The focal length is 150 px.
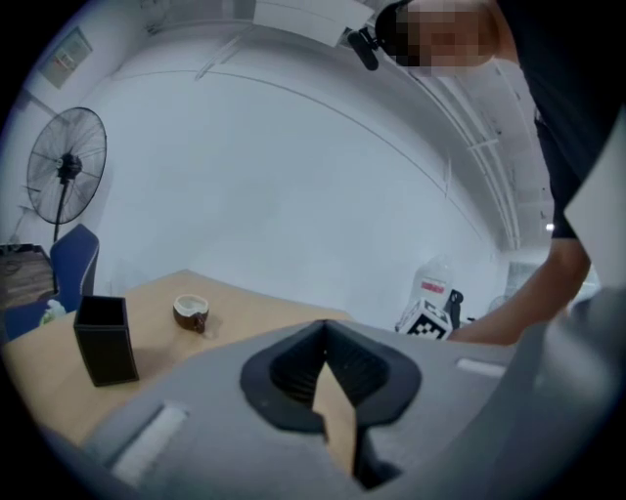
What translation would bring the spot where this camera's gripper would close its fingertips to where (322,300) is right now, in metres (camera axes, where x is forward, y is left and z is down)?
(0.811, -0.017, 0.285)

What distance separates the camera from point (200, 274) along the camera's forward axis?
0.68m

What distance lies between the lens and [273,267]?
82.4cm

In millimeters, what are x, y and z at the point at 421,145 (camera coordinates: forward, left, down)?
(1239, -1139, -1150)

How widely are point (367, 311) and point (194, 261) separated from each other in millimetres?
1191

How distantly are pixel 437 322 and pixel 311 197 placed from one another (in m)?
0.85

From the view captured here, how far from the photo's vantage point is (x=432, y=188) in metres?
1.27

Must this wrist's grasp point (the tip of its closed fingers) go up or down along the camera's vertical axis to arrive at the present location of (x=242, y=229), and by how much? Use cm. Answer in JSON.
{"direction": "up", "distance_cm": 15.5}

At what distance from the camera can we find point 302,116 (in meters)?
0.84

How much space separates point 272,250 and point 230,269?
26.1 centimetres

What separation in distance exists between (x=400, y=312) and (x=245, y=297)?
4.082 ft

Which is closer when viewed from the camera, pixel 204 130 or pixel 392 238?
pixel 204 130

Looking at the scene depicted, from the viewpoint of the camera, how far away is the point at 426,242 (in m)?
1.24

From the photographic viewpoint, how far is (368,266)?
40.26 inches

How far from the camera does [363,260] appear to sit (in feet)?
3.31

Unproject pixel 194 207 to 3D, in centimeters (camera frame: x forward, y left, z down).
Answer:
(67.2, 70.0, -23.0)

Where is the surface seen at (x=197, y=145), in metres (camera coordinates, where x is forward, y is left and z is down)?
(0.644, 0.746, -0.631)

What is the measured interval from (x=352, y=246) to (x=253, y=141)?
0.94 metres

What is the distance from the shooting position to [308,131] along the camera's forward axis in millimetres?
858

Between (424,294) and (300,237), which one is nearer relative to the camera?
(300,237)

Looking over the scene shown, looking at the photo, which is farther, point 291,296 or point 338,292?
point 338,292

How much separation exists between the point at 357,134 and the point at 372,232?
801 mm

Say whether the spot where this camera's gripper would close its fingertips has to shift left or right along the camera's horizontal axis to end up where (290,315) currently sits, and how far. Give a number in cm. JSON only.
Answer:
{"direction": "left", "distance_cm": 13.3}

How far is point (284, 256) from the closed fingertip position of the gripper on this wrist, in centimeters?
76.0

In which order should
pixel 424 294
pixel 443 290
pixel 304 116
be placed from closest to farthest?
pixel 304 116
pixel 443 290
pixel 424 294

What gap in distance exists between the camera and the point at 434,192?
4.214 feet

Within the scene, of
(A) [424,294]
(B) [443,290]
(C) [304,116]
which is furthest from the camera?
(A) [424,294]
